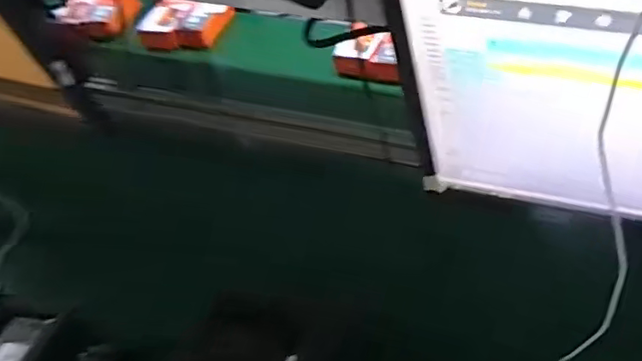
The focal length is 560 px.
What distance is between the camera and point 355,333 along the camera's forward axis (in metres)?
0.875

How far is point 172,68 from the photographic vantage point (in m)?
1.904

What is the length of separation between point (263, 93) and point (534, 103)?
3.597ft

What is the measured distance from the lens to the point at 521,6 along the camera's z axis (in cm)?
37.2

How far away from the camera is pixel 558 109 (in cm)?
45.4

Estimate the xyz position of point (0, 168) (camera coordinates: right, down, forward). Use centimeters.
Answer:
(-54.2, -1.6, 116.4)

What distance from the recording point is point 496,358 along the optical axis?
80.8cm

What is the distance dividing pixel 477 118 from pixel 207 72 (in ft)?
5.002

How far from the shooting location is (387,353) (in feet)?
2.813

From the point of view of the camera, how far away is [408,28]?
428mm

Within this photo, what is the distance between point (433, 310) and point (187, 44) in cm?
125.8

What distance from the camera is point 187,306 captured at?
42.25 inches

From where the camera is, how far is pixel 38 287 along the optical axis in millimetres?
1098

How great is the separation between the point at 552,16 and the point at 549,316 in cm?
57.3

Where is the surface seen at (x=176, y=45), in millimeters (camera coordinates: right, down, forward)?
(-392, -392, 1828)

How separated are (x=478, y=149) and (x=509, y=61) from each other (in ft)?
0.397

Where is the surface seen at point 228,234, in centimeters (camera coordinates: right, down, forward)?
(-15.7, 10.3, 111.6)
